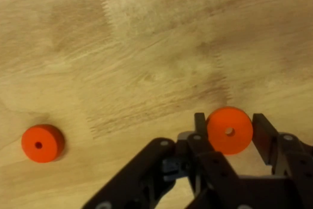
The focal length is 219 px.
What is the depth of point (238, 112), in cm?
16.1
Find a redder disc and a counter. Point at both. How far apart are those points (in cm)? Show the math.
Redder disc: at (46, 143), depth ~ 20.2 cm
Counter: at (146, 68), depth ~ 19.4 cm
Gap across the image ~ 11.6 cm
Depth gap = 20.2 - 19.4 = 0.8 cm
Distance = sqrt(gap across the image**2 + depth gap**2) = sqrt(11.6**2 + 0.8**2) = 11.6 cm
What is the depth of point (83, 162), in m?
0.21
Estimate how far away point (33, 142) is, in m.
0.20
